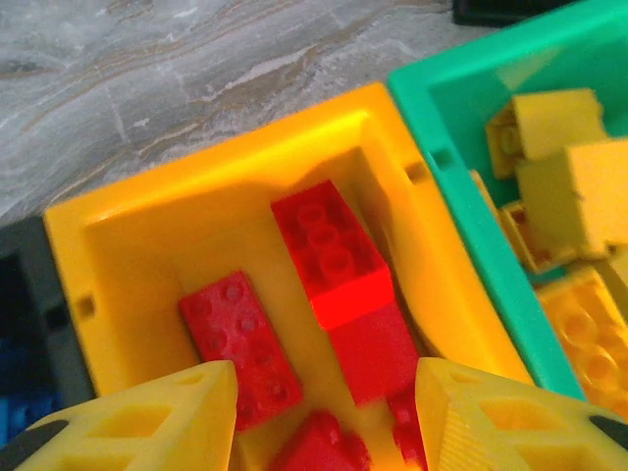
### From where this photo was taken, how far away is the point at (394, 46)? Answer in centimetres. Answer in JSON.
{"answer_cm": 21.8}

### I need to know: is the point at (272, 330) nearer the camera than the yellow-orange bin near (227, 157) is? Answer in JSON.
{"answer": false}

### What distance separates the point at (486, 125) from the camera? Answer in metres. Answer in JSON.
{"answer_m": 0.198}

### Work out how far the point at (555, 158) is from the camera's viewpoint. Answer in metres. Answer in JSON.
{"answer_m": 0.150}

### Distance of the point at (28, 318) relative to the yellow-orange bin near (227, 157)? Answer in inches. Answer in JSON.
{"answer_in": 5.7}

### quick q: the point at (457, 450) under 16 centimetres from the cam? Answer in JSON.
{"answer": true}

